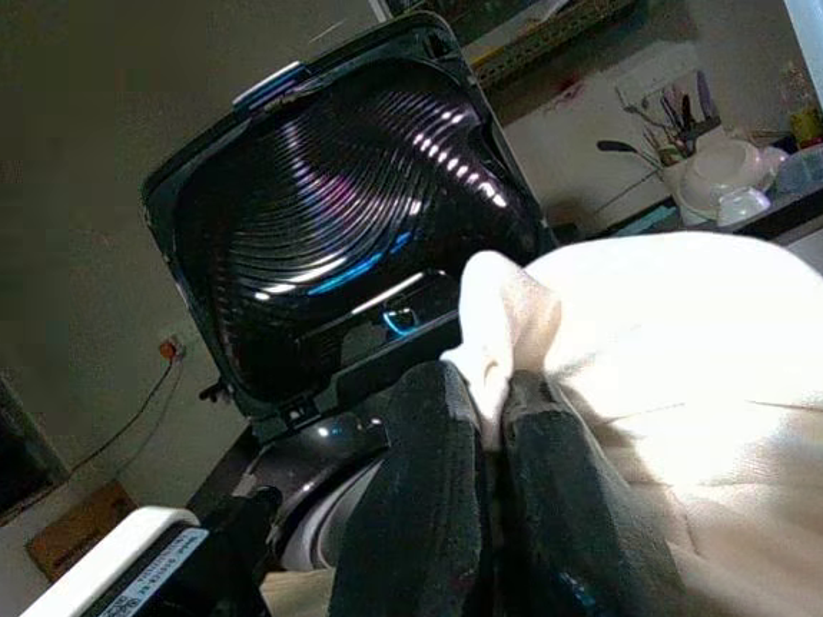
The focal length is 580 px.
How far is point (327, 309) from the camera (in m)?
0.719
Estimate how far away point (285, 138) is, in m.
0.695
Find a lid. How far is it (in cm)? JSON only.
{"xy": [318, 222], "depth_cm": 70.9}
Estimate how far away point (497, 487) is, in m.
0.074
